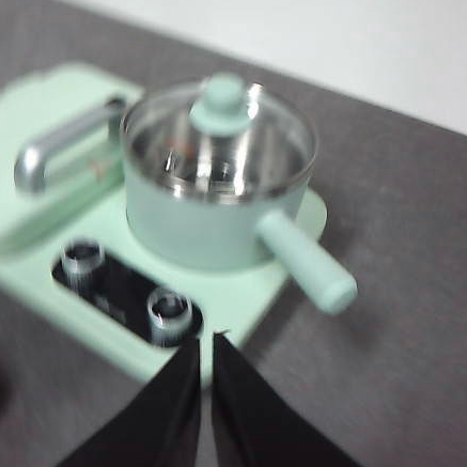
Q: In the direction the gripper is pointing, how far off is the lid @ <218, 140>?
(A) 51.0 centimeters
(B) 13.4 centimeters
(C) 26.1 centimeters
(D) 6.8 centimeters
A: (C)
Q: In the direction the gripper is pointing, how far off is the chrome handle @ <35, 154>?
(A) 38.6 centimeters
(B) 27.4 centimeters
A: (B)
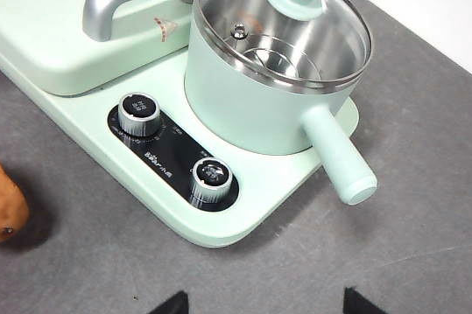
Q: In the direction the gripper is pointing, how far off is the lid @ <296, 45>?
(A) 63.7 centimeters
(B) 14.0 centimeters
(C) 29.9 centimeters
(D) 135.8 centimeters
A: (C)
Q: In the direction the gripper is pointing, how far off is the orange-brown potato @ <4, 209>?
(A) 27.5 centimeters
(B) 16.3 centimeters
(C) 46.2 centimeters
A: (B)
